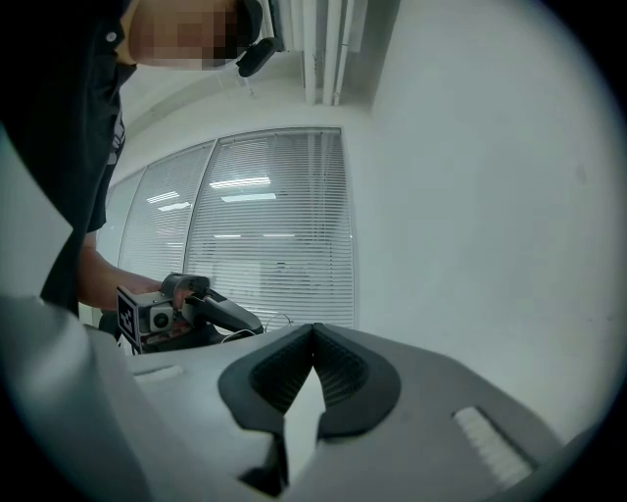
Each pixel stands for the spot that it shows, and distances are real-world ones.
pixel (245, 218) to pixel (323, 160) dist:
25.0 inches
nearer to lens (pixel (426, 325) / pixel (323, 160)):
pixel (426, 325)
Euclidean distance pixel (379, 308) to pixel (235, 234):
34.8 inches
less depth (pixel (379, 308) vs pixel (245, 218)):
pixel (379, 308)
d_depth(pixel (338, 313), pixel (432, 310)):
11.7 inches
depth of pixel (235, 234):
32.0 inches
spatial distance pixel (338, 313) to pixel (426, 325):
16.6 inches
